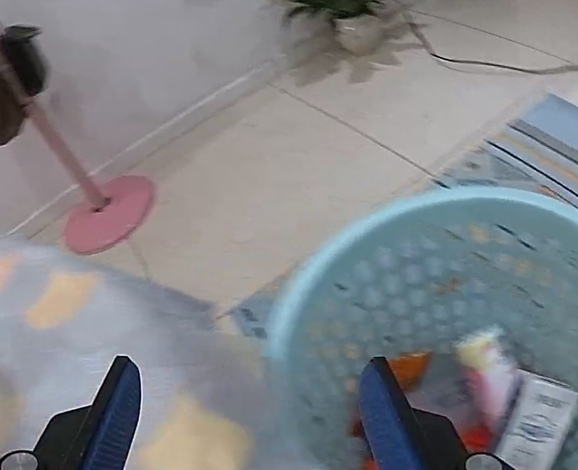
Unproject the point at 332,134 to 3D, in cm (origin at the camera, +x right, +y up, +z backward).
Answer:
(14.3, 32.5, -158.2)

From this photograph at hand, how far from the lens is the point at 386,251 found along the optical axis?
1.249 ft

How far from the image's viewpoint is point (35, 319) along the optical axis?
284 millimetres

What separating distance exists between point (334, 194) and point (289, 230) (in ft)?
0.55

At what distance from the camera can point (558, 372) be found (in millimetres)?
394

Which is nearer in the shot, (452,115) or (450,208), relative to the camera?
(450,208)

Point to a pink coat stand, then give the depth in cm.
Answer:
(94,194), 160.9 cm

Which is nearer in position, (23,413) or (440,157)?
(23,413)

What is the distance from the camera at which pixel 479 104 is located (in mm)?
1474

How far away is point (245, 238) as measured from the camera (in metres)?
1.38

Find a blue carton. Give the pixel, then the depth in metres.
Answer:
[539, 420], 0.350 metres

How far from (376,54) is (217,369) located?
6.029 feet

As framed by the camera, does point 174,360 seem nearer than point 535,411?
Yes

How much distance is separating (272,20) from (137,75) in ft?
1.88

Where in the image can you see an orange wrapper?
(408, 368)

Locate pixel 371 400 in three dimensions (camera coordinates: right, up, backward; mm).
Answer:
(19, -37, -108)

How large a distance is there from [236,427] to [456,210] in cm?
23.9

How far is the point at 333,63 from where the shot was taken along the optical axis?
1898 mm

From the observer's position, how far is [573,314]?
347 mm

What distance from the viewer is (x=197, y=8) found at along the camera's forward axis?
65.39 inches
